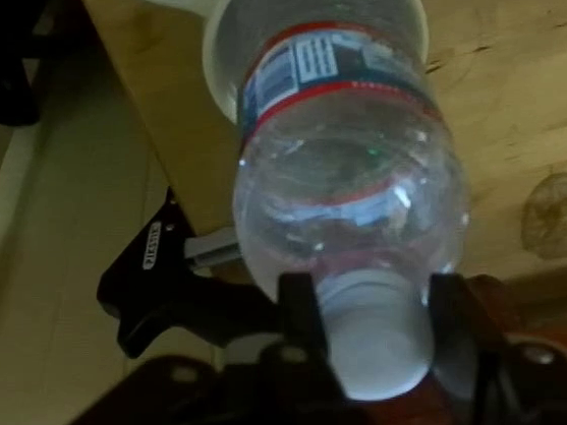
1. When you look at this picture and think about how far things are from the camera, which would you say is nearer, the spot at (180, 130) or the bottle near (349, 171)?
The bottle near (349, 171).
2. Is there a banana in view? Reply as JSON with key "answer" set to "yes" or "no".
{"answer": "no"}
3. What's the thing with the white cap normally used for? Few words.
holding drinks
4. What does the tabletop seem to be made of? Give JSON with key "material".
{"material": "wood"}
